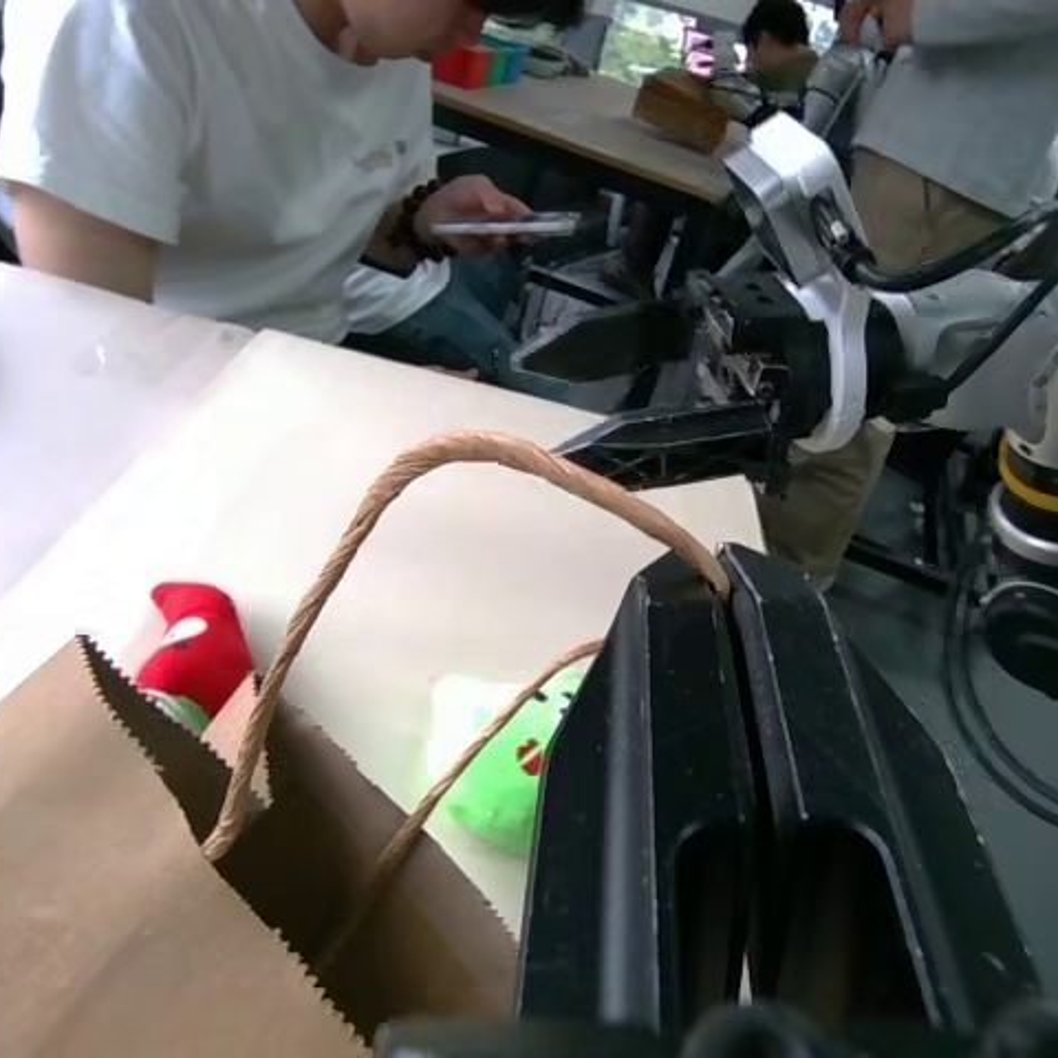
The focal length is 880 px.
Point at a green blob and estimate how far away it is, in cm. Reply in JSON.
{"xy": [490, 799], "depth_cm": 33.2}
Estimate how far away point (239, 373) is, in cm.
62.1
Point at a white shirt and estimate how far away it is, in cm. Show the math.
Pixel: (195, 122)
Opposite edges: (6, 114), (409, 189)
Span in pixels = sqrt((409 - 6)**2 + (189 - 114)**2) = 410 px
Physical span ~ 35.9 cm
Distance = focal length * physical span / span in pixels = 880 * 35.9 / 410 = 77.1 cm
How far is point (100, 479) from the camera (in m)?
0.48
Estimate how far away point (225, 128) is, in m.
0.75
